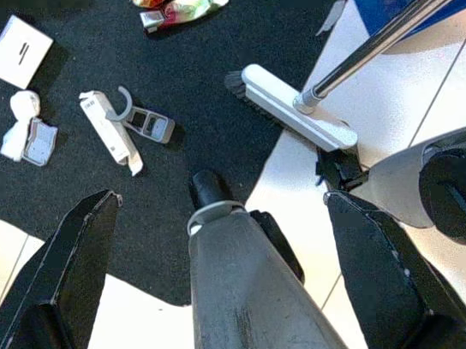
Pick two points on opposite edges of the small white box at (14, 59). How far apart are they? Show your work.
Real size ≈ 10.4 cm
Edge pixels: (3, 81), (33, 27)
Size in pixels = √((33 − 3)² + (81 − 27)²) = 62 px
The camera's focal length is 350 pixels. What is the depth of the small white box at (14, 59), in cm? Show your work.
Distance = focal length × real size ÷ size in pixels = 350 × 10.4 ÷ 62 = 58.7 cm
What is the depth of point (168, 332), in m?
0.69
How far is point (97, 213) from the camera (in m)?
0.09
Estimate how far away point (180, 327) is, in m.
0.68
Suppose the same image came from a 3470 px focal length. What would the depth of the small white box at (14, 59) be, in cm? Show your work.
Distance = focal length × real size ÷ size in pixels = 3470 × 10.4 ÷ 62 = 582.1 cm
